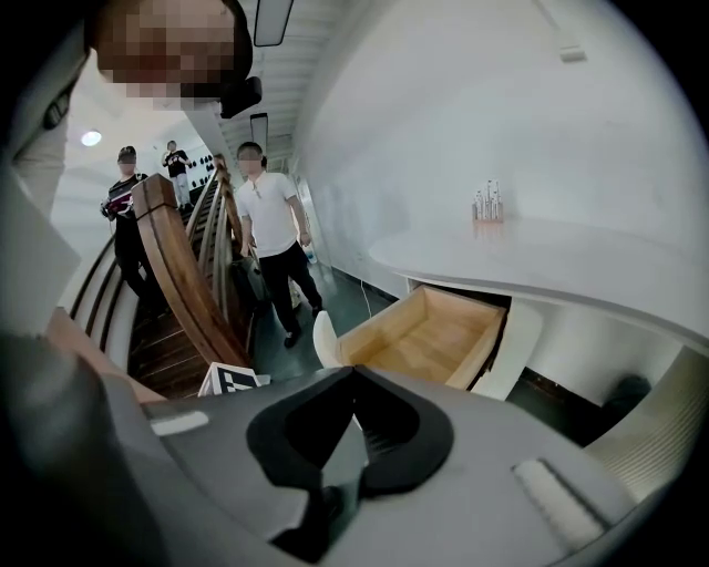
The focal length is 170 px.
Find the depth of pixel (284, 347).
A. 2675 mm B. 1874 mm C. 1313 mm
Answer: C. 1313 mm
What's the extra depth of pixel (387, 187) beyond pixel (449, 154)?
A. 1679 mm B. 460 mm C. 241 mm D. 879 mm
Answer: B. 460 mm
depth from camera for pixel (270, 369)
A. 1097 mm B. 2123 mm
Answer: A. 1097 mm
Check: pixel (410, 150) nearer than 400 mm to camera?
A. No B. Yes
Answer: A. No
